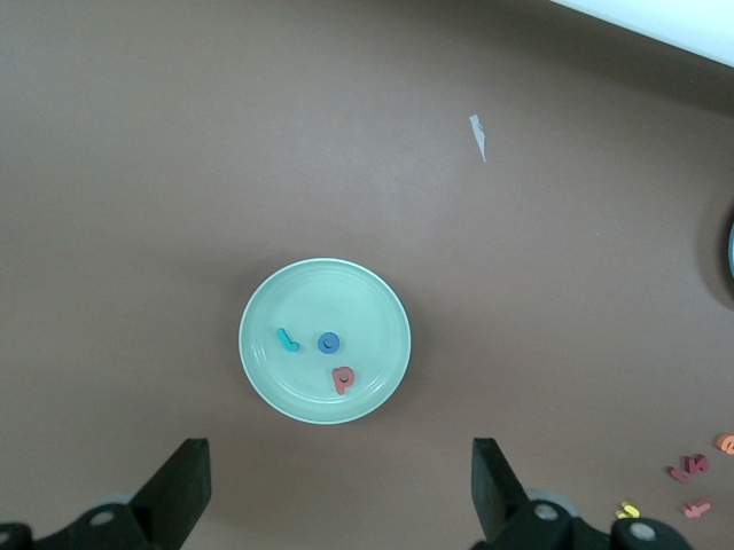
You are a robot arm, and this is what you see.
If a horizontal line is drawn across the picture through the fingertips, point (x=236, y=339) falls above it.
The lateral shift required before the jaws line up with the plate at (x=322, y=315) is 4.7 cm to the left.
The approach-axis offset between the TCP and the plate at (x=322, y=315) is 36.7 cm.
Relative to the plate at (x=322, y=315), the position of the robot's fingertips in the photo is lower.
